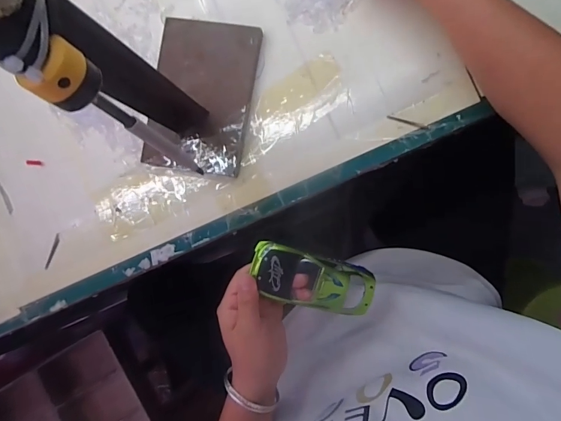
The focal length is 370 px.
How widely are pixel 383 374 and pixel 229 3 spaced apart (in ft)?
1.305

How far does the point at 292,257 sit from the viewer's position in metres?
0.350

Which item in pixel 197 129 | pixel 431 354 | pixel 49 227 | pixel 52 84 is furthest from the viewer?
pixel 49 227

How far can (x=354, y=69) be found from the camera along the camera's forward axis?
0.358m

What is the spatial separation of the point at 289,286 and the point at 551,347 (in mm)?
209

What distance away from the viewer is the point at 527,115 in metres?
0.287

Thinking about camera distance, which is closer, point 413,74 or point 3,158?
point 413,74

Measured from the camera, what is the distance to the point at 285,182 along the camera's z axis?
371 mm

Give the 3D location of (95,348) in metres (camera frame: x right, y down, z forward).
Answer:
(-0.322, 0.242, 0.672)

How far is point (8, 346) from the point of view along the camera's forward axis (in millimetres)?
1261

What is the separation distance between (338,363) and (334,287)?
0.122 meters

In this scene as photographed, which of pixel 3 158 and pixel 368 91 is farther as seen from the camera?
pixel 3 158

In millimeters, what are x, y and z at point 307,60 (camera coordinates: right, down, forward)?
(27, -149, 366)

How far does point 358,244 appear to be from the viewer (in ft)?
2.651

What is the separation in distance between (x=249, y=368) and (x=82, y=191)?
25.3 centimetres

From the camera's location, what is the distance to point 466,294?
1.567ft

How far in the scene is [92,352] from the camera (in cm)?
67.5

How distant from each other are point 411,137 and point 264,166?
14.7 cm

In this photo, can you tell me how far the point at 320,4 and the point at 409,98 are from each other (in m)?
0.126

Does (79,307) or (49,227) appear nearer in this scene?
(49,227)

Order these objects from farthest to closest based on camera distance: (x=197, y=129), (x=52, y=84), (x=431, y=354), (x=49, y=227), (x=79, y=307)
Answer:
(x=79, y=307)
(x=49, y=227)
(x=197, y=129)
(x=431, y=354)
(x=52, y=84)

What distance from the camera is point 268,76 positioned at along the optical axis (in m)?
0.372

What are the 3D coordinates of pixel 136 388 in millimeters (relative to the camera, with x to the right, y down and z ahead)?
(-252, 314, 671)
